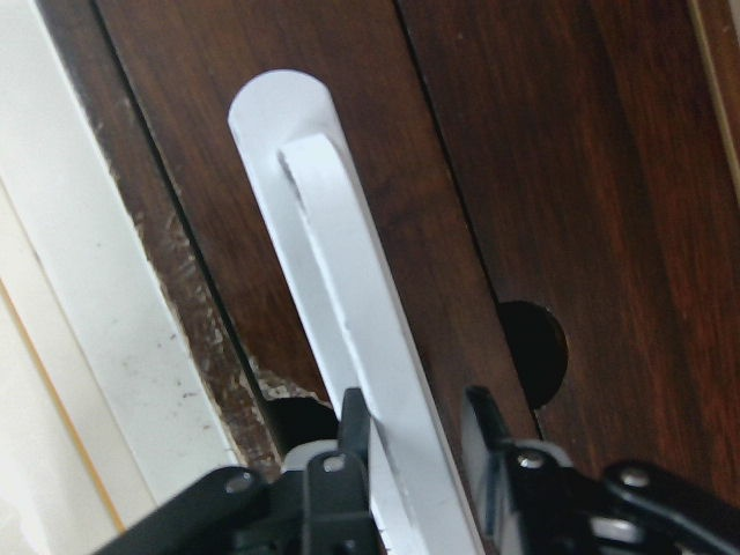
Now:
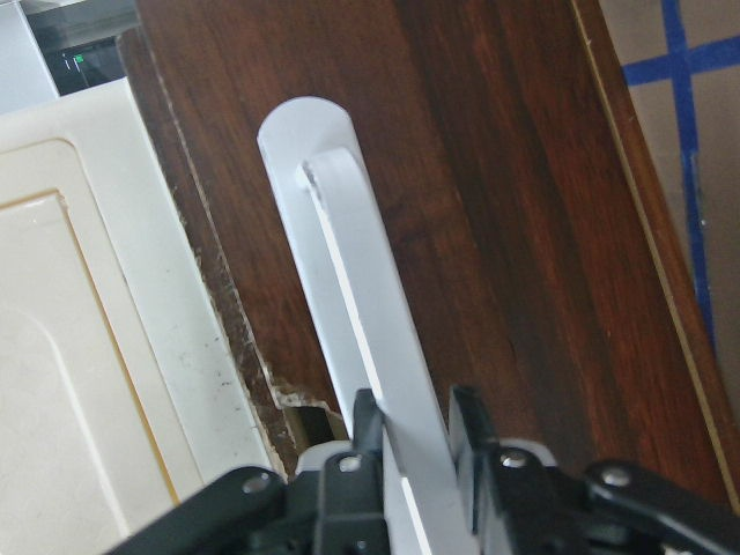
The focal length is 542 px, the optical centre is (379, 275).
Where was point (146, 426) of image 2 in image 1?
[82, 453]
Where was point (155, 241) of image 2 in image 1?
[78, 203]
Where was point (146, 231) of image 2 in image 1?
[63, 190]
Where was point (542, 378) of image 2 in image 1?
[600, 374]
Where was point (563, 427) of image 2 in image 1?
[624, 433]
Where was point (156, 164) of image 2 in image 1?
[72, 92]
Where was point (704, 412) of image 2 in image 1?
out of view
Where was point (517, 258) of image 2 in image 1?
[573, 219]
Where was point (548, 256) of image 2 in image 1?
[613, 216]
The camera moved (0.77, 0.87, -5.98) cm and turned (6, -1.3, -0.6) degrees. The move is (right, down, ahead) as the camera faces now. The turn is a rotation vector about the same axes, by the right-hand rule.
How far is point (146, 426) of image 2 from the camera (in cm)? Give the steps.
Match in image 1: (82, 453)
Lens distortion: small
Without the rotation = (82, 453) rotated by (-6, 1.3, 0.6) degrees = (84, 512)
Disparity in y = 512 − 426 = 86 px
Pixels from centre = 512 − 275 = 237 px
Depth = (focal length × move down − pixels from centre × move ahead) / disparity = (542 × 0.87 − 237 × (-5.98)) / 86 = (471.54 − (-1417.26)) / 86 = 1888.8 / 86 = 22.0 cm
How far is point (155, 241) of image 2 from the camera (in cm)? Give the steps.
Match in image 1: (78, 203)
Lens distortion: small
Without the rotation = (78, 203) rotated by (-6, 1.3, 0.6) degrees = (97, 258)
Disparity in x = 97 − 155 = -58 px
Pixels from centre = 97 − 379 = -282 px
Depth = (focal length × move right − pixels from centre × move ahead) / disparity = (542 × 0.77 − (-282) × (-5.98)) / (-58) = (417.34 − 1686.36) / (-58) = -1269.02 / (-58) = 21.9 cm
